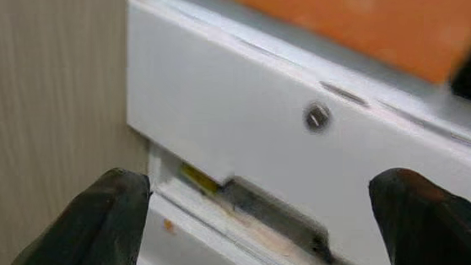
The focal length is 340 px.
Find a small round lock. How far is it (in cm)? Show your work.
Pixel: (317, 113)
Edge pixels: (312, 131), (321, 104)
Apparent span = √((321 − 312)² + (131 − 104)²) = 28 px
Actual span ≈ 2.3 cm
Depth = focal length × actual span / apparent span = 340 × 2.3 / 28 = 27.9 cm
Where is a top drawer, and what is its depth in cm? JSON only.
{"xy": [222, 103], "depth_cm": 30.2}
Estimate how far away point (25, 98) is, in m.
0.265
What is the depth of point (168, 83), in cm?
32.2
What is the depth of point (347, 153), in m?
0.264
